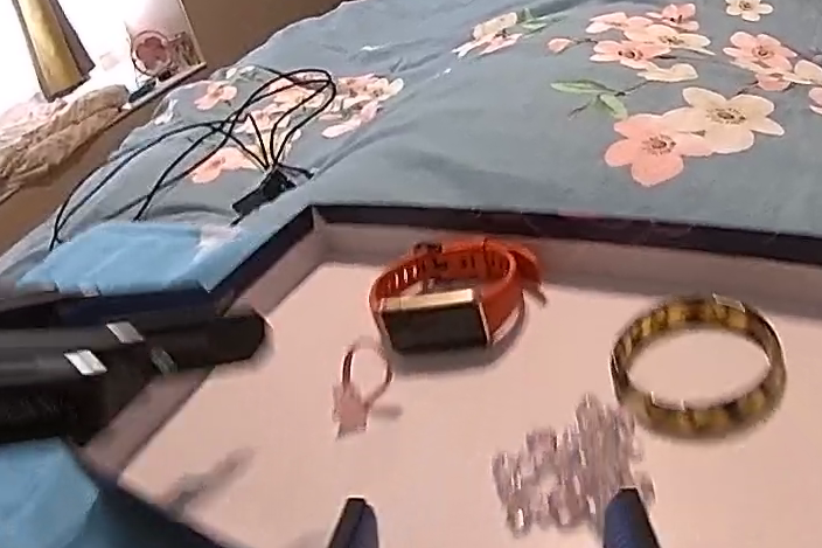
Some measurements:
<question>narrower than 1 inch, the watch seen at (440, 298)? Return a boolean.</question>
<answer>False</answer>
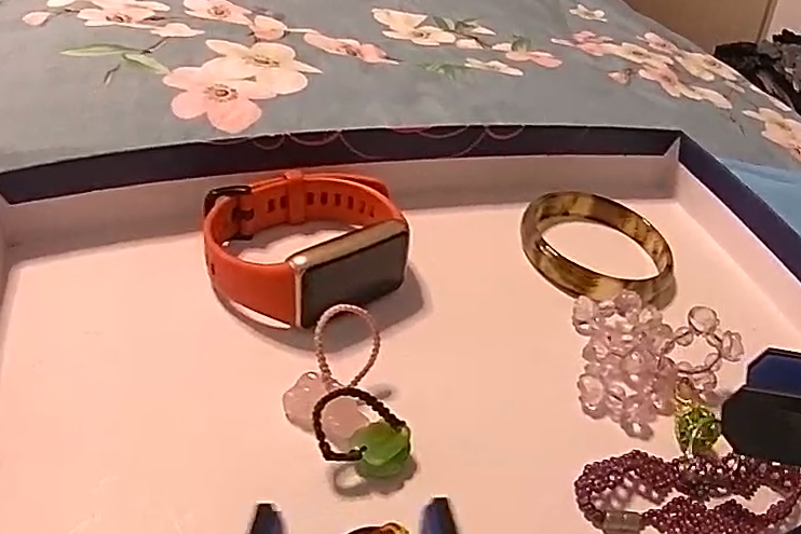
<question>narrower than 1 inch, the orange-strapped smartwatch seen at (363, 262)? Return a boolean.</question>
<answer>False</answer>
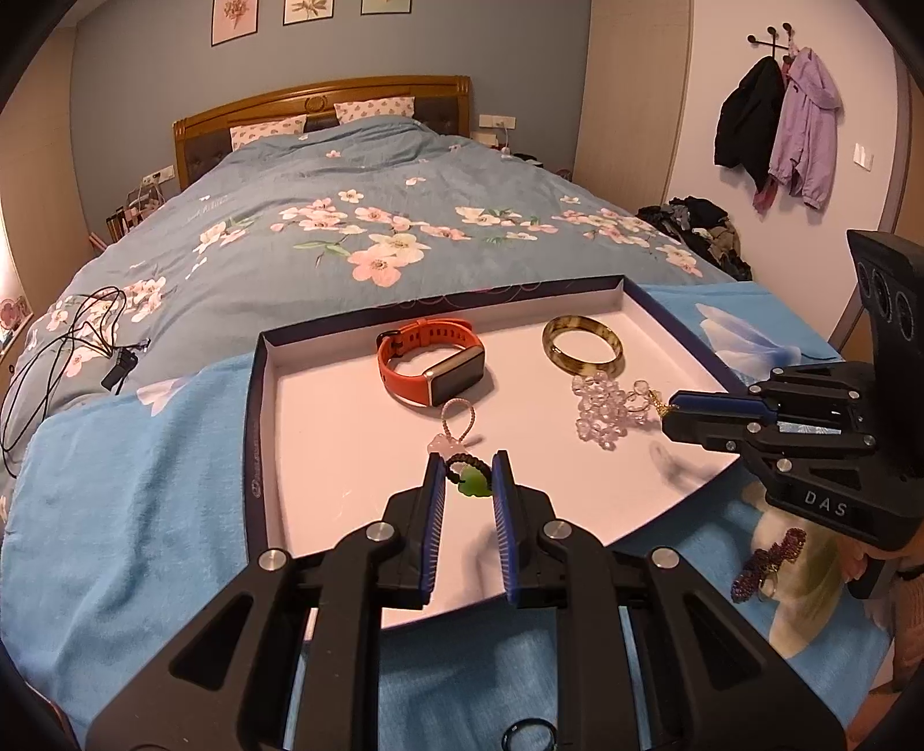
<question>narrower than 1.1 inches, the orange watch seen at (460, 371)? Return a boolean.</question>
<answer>False</answer>
